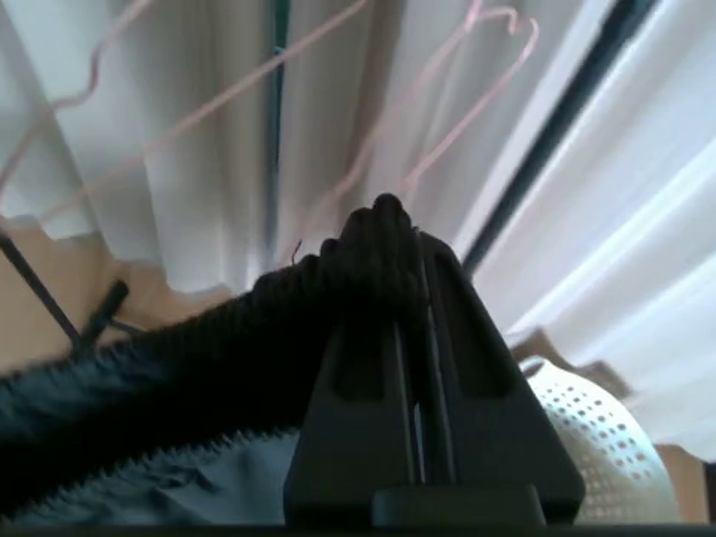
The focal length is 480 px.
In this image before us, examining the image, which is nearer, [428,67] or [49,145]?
[428,67]

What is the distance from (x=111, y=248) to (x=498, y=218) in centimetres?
121.8

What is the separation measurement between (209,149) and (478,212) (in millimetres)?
536

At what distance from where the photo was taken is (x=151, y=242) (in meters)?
1.309

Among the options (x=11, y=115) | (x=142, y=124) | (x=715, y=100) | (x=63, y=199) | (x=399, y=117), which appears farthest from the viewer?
(x=63, y=199)

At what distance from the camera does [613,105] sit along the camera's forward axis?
65.0 centimetres

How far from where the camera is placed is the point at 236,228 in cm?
108.2

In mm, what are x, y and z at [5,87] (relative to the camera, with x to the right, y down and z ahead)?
(-713, -367, 983)

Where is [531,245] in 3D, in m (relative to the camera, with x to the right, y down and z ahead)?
(0.323, -0.043, 0.897)

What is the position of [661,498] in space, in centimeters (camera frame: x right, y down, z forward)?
(63.2, 47.9, 98.9)

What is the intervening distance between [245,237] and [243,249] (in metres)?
0.057

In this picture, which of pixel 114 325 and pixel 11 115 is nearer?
pixel 11 115

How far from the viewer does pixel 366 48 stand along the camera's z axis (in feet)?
2.223

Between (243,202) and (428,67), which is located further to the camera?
(243,202)

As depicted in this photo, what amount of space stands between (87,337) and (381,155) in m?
0.939

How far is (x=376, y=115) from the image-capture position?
2.359 feet

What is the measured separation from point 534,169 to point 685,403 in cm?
107.2

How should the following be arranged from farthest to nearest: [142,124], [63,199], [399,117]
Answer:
[63,199] → [142,124] → [399,117]

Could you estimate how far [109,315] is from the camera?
1302 mm

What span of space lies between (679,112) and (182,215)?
0.948m

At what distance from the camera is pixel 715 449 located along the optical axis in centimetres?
127.7

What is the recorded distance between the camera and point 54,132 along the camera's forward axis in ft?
3.545

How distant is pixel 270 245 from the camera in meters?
1.052
